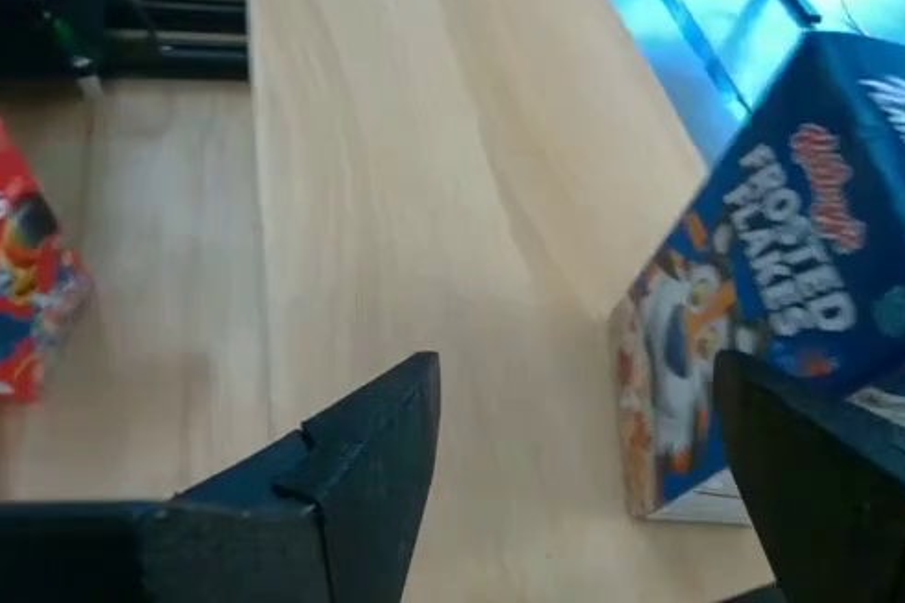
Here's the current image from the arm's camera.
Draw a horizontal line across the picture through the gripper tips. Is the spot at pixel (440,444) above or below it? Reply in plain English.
In the picture, the spot at pixel (440,444) is below the gripper tips.

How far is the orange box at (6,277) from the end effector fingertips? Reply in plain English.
Measured at the fingertips, my distance to the orange box at (6,277) is 27 cm.

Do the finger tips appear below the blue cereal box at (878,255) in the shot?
Yes.

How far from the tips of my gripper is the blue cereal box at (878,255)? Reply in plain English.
The blue cereal box at (878,255) is located 5 cm from the end effector's fingertips.

